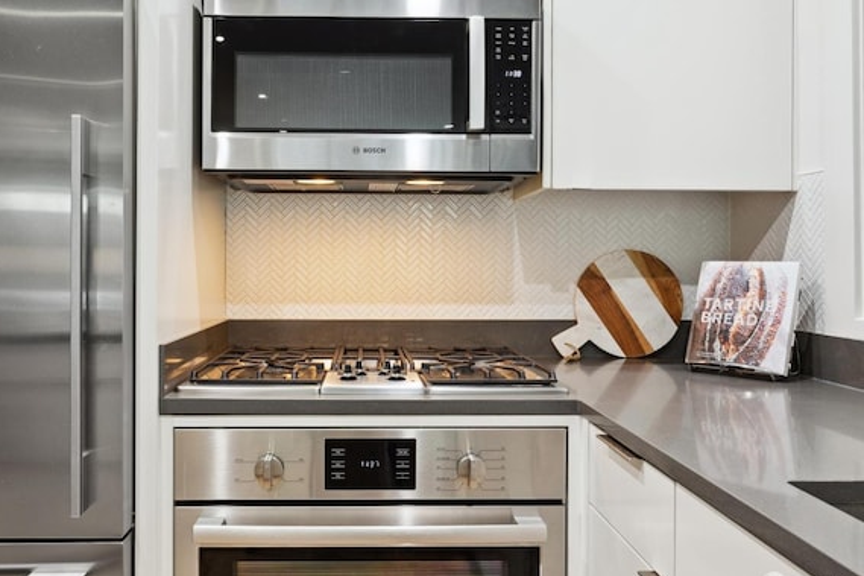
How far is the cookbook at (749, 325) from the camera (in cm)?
177.1
